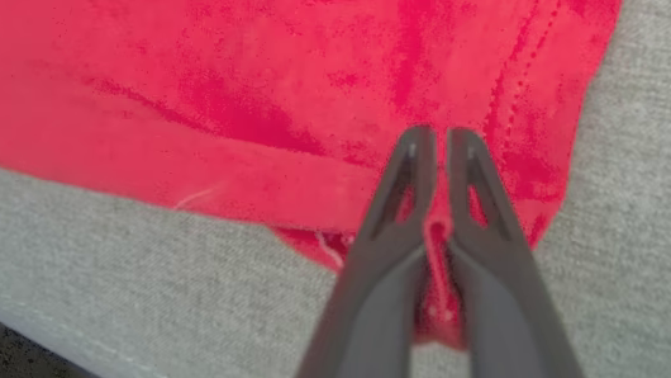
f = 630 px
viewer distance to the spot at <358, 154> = 140 millimetres
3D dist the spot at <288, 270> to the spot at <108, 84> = 72 millimetres
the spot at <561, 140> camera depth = 122 millimetres
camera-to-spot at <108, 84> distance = 176 millimetres
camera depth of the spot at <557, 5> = 122 millimetres
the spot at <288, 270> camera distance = 159 millimetres
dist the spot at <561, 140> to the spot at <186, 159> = 92 millimetres
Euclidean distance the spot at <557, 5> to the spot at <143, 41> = 109 millimetres
